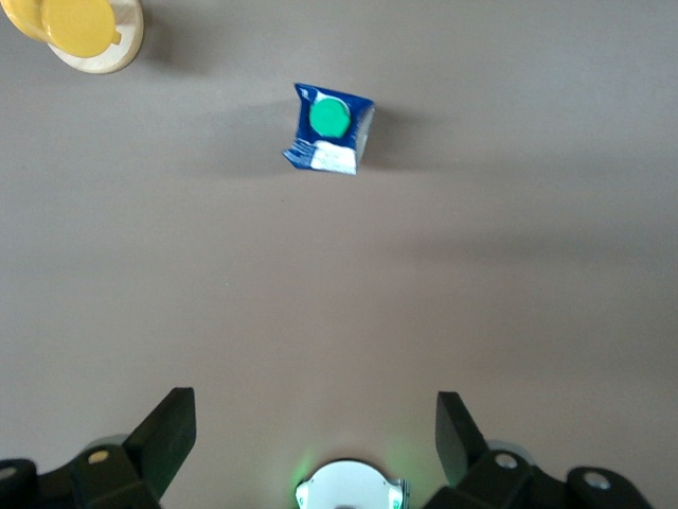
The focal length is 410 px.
how wide the round green cap is (centimeters)? No need to be exact. Number only.

3

